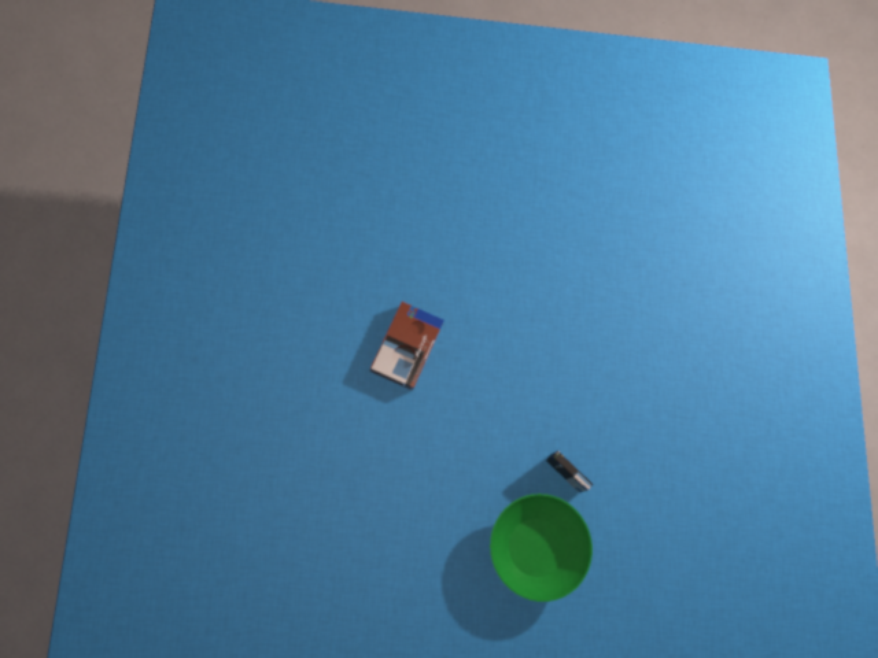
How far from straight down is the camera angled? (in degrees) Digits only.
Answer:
17
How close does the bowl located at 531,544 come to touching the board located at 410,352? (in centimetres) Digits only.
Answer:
17
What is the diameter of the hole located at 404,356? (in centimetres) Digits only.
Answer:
3
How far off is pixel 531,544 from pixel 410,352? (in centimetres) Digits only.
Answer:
26
